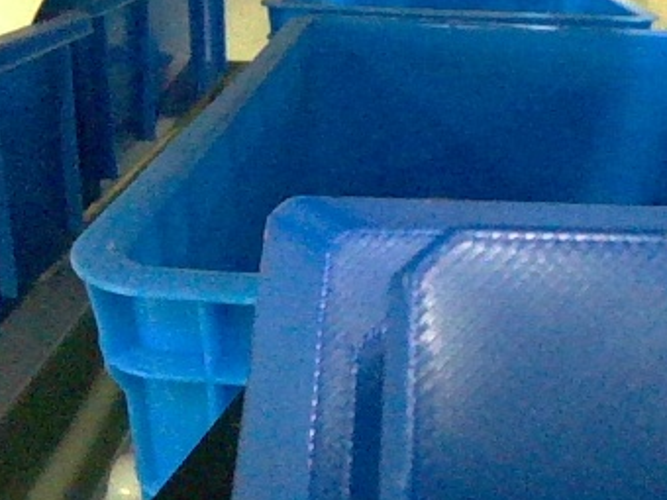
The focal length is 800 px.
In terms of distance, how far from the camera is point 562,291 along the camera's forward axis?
0.210 ft

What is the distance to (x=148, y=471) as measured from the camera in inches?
9.72

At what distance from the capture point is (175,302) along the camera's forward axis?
8.35 inches

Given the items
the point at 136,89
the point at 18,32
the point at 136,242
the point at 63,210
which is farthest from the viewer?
the point at 136,89

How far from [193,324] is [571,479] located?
0.164 meters

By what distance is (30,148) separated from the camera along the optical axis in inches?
20.41

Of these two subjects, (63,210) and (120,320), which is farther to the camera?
(63,210)

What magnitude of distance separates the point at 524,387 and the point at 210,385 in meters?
0.164

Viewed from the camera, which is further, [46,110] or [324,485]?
[46,110]

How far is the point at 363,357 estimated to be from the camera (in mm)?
64

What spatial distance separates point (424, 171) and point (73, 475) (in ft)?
1.110

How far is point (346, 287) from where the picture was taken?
0.066m

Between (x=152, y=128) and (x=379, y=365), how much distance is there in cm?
73.1

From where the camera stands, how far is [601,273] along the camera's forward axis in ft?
0.212

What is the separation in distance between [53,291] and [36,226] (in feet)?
0.191

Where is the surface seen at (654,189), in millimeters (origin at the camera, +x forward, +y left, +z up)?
(596, -250, 47)

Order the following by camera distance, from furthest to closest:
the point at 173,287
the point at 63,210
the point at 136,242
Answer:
the point at 63,210 > the point at 136,242 > the point at 173,287

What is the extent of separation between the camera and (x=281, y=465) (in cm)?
6.3

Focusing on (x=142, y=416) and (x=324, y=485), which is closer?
(x=324, y=485)

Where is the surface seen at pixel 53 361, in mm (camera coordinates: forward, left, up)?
(436, 144, -58)

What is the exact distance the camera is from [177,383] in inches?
8.84

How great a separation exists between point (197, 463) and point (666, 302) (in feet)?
0.138

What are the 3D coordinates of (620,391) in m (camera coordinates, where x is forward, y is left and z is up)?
(0.061, -0.023, -0.011)
